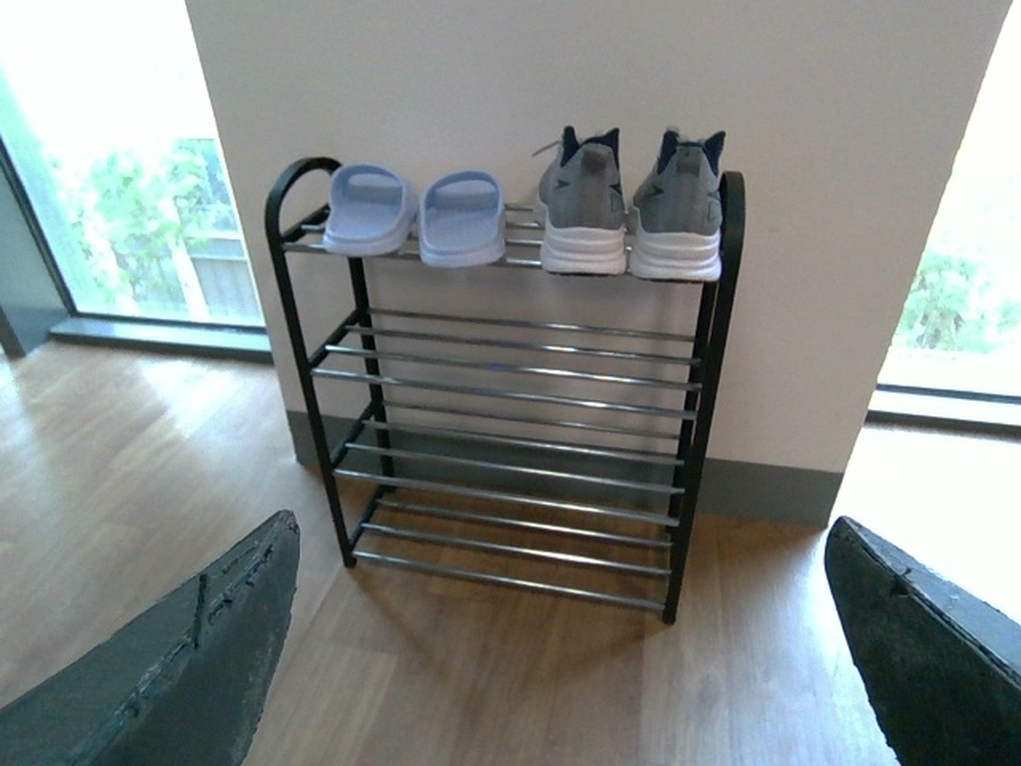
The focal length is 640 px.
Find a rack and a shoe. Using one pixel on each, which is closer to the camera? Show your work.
Rack: pixel (608, 422), depth ≈ 99.1 cm
Shoe: pixel (678, 208), depth ≈ 56.6 cm
Depths: 56.6 < 99.1
Closer to the camera: shoe
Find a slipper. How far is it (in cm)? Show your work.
Position in the image: (374, 203)
Edge pixels: (330, 206), (414, 217)
Size in pixels = √((414 - 330)² + (217 - 206)²) = 85 px
True size ≈ 9.2 cm
Distance = focal length · true size / size in pixels = 640 · 9.2 / 85 = 69.3 cm
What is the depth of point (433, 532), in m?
1.01
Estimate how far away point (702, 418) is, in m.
0.68
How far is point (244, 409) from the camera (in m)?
1.32
